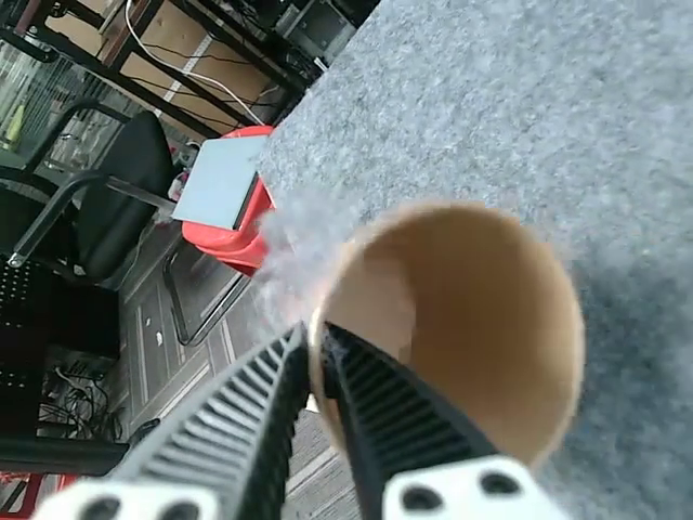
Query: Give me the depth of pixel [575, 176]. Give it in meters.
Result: Looks like 0.165 m.
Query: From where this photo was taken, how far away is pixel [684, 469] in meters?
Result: Approximately 0.127 m.
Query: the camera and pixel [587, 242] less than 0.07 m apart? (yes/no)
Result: no
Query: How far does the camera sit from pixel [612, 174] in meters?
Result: About 0.158 m from the camera.
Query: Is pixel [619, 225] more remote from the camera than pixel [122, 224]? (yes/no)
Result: no
